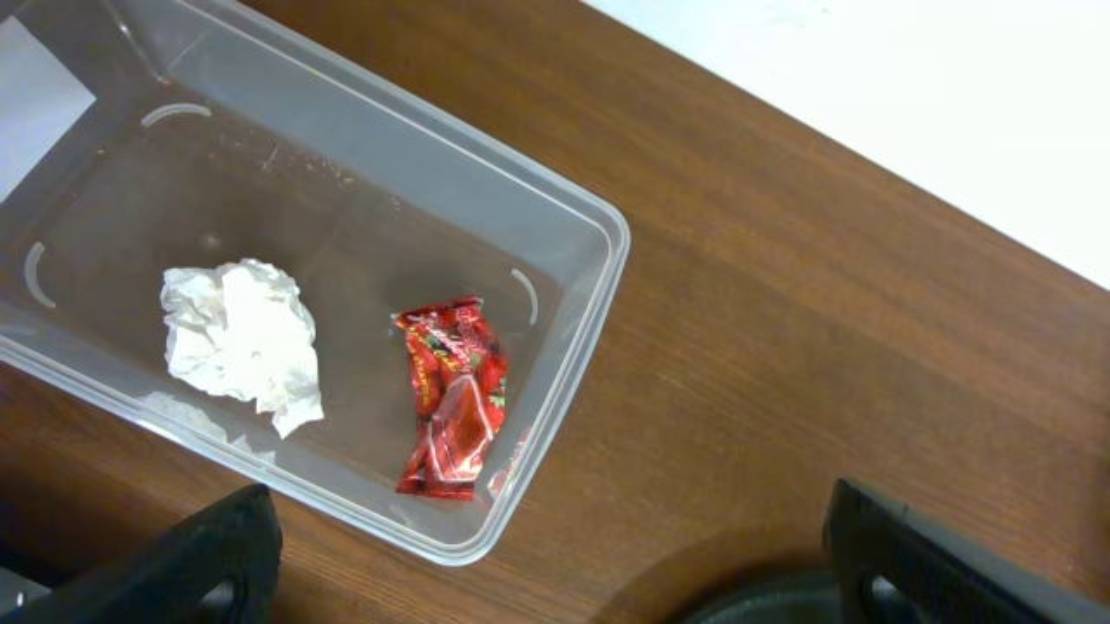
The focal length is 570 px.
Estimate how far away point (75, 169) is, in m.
0.327
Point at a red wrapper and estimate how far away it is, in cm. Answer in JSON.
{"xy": [460, 364], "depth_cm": 32.0}
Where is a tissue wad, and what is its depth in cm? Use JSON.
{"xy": [240, 354], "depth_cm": 29.5}
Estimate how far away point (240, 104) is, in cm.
35.3
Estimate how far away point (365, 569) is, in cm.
31.1
